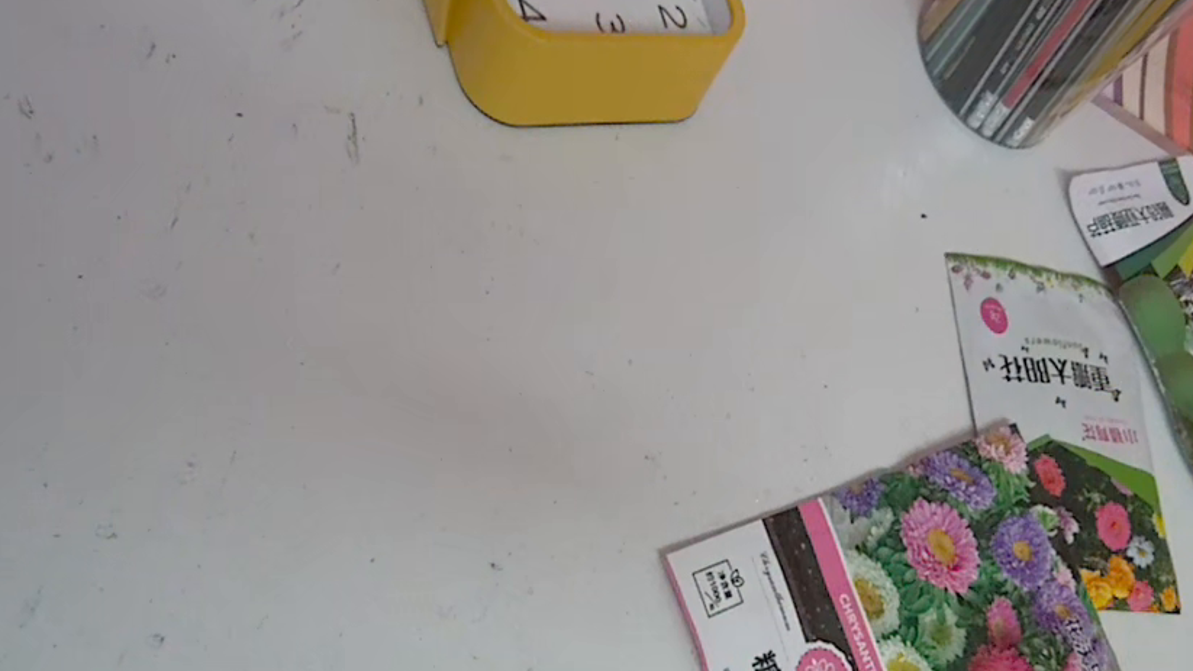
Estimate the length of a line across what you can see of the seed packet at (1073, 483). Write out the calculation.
True size ≈ 14.6 cm
Edges: (1038, 267), (1094, 605)
Size in the image = √((1094 - 1038)² + (605 - 267)²) = 343 px
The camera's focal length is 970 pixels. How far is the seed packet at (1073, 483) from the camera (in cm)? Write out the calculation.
Depth = focal length × true size / size in the image = 970 × 14.6 / 343 = 41.3 cm
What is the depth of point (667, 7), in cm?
35.1
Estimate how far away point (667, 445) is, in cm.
33.1
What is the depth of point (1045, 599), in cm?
38.8
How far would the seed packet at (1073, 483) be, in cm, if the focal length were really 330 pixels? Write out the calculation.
Depth = focal length × true size / size in the image = 330 × 14.6 / 343 = 14.0 cm
